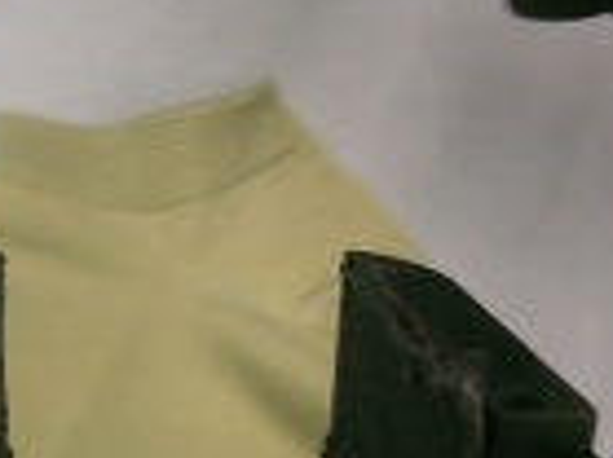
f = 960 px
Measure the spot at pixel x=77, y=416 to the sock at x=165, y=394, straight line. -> 1.7 centimetres
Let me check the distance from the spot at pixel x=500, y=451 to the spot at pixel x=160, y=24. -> 16.9 centimetres
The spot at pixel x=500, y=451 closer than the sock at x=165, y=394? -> yes
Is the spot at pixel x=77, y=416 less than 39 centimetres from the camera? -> yes
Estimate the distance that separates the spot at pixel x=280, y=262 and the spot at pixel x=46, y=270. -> 4.8 centimetres
